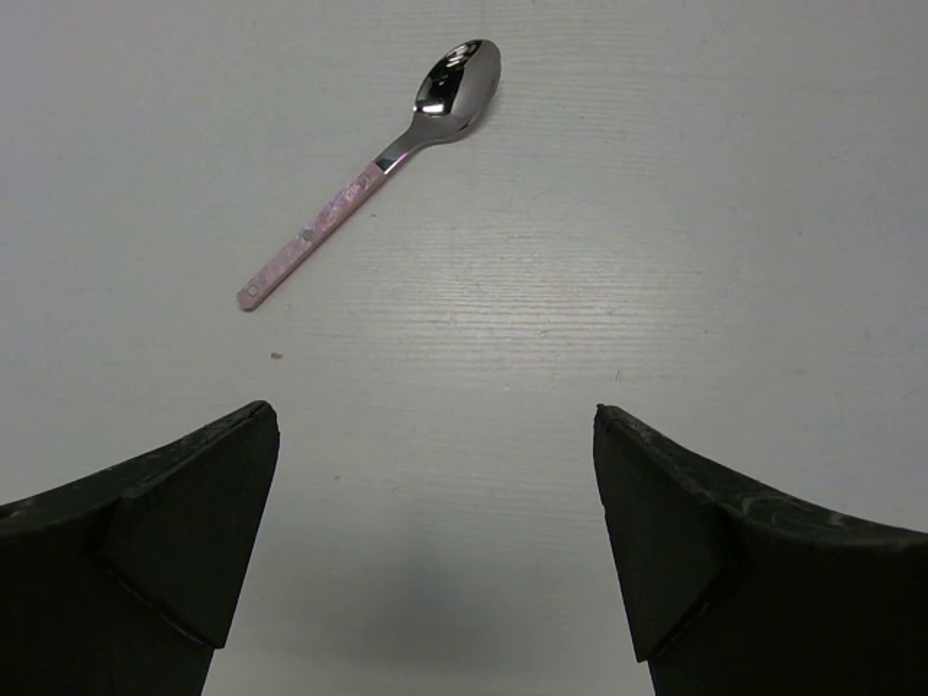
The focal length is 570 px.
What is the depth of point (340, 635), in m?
0.316
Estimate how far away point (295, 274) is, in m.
0.339
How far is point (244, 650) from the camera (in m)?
0.317
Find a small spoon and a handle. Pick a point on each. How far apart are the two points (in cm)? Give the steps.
Small spoon: pixel (458, 87), depth ≈ 32.1 cm
Handle: pixel (350, 199), depth ≈ 33.3 cm
Offset in the image plane ≈ 8.8 cm
Depth offset = 33.3 − 32.1 = 1.2 cm
Straight-line distance = √(offset in the image plane² + depth offset²) = √(8.8² + 1.2²) = 8.9 cm
